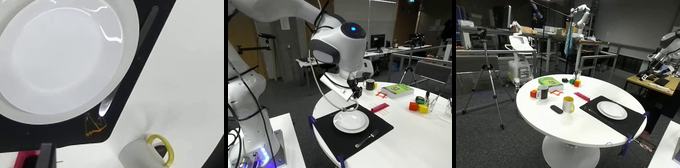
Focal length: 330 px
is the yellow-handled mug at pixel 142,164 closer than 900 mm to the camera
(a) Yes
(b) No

a

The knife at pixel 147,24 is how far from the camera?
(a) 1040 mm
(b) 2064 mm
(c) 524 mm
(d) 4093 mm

c

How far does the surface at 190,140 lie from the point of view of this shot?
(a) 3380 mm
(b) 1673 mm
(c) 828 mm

c

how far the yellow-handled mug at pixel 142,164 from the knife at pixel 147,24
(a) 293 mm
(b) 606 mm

a

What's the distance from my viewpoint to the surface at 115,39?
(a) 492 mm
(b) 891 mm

a

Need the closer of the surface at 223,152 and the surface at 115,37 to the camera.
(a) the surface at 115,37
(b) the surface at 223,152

a

